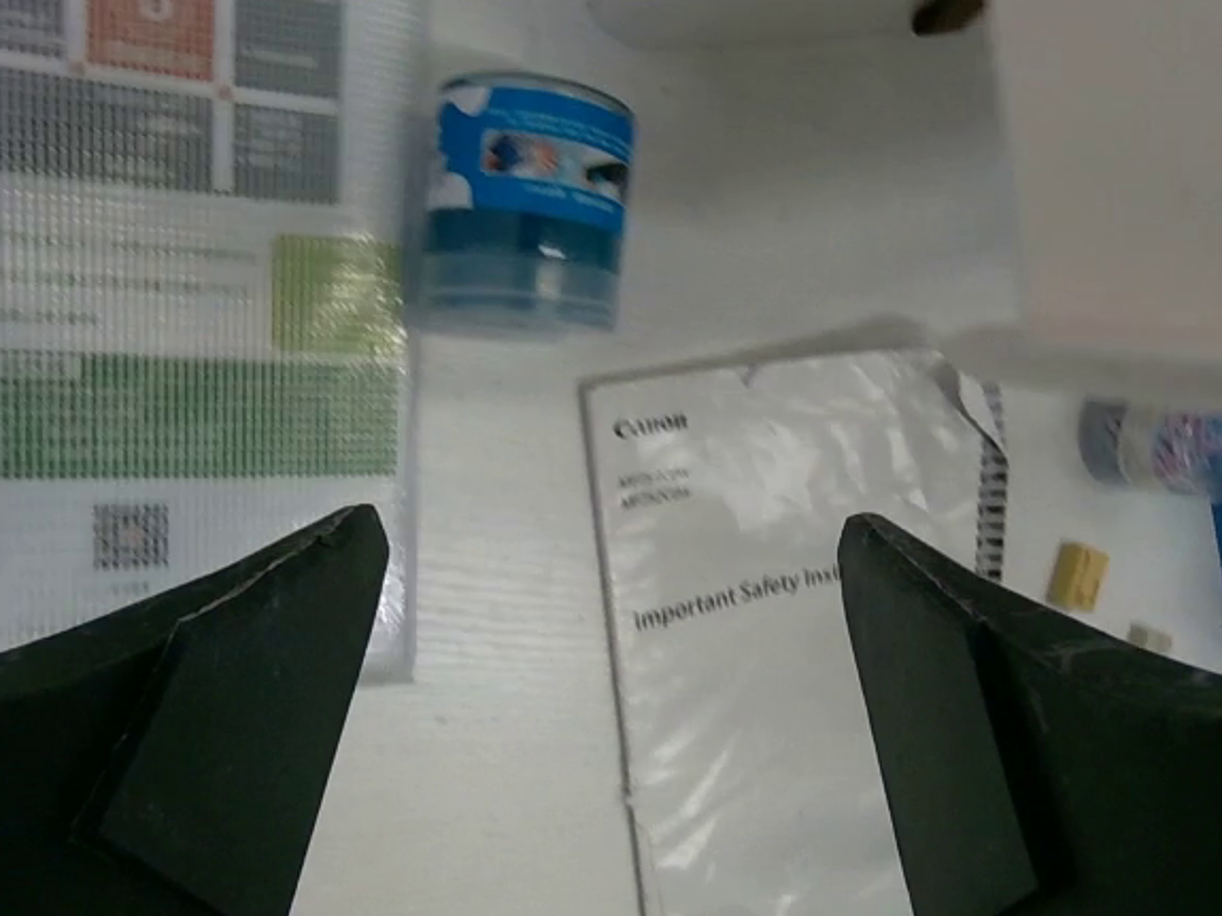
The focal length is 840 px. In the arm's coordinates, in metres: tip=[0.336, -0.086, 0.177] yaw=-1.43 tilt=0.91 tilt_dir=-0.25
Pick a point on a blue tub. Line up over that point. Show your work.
Blue tub: pixel (523, 205)
Where the gripper would land: (422, 453)
Error right in the image ~ 0.017 m
Error up in the image ~ 0.077 m
Image right, in the arm's axes = (cos(yaw), sin(yaw)) = (cos(-1.43), sin(-1.43)) = (0.140, -0.990)
Image up, in the arm's axes = (-sin(yaw), cos(yaw)) = (0.990, 0.140)
Move = error right * image right + error up * image up = 0.017 * (0.140, -0.990) + 0.077 * (0.990, 0.140) = (0.079, -0.006) m
New position = tip + move = (0.336, -0.086) + (0.079, -0.006) = (0.415, -0.092) m
Length of the move = sqrt(0.079**2 + (-0.006)**2) = 0.079 m
Already lined up (within 0.02 m)? 0.079 >= 0.02, so no
